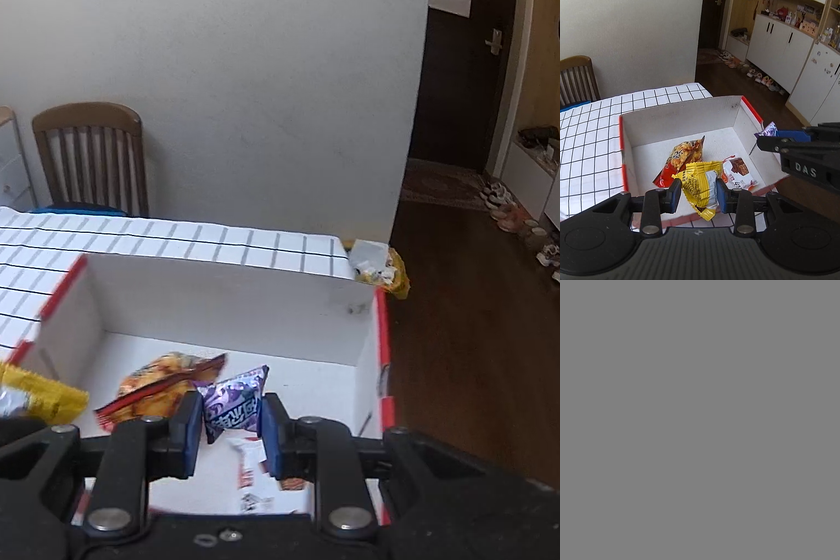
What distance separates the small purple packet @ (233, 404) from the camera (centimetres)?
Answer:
Estimated at 13.0 centimeters.
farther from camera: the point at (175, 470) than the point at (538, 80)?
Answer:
No.
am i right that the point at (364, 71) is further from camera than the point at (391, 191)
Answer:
No.
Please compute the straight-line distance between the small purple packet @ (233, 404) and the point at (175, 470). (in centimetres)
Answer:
Roughly 4.5 centimeters in a straight line.
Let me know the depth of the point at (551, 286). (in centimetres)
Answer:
Somewhere near 179.5 centimeters.
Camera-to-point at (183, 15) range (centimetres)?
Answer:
About 92.8 centimeters from the camera.
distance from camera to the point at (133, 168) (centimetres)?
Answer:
112.5 centimeters from the camera.
